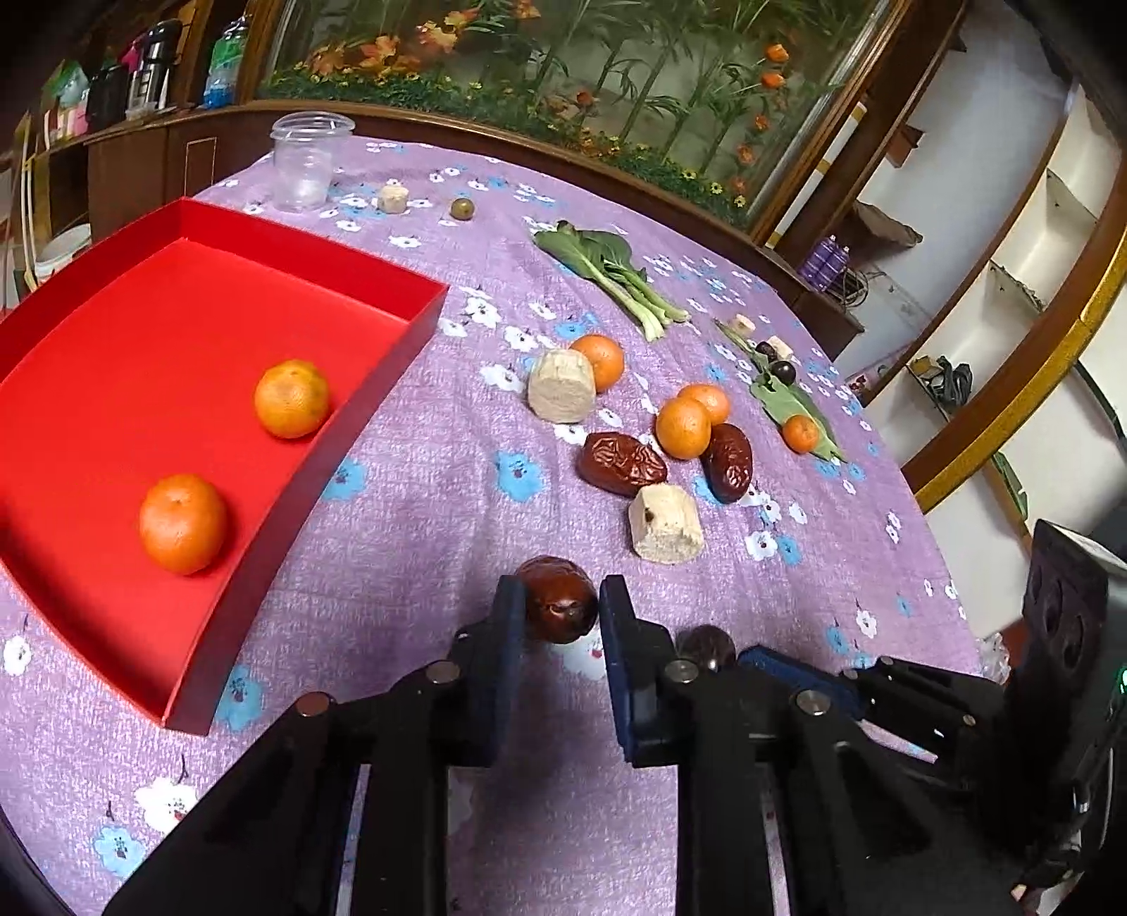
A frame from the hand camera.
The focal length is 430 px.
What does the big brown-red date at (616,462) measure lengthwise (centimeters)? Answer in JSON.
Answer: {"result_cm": 4.4}
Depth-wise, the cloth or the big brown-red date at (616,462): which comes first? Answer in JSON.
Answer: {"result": "big brown-red date"}
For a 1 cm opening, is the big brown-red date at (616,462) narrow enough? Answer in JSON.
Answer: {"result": false}
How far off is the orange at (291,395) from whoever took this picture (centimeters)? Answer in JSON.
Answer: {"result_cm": 14.1}
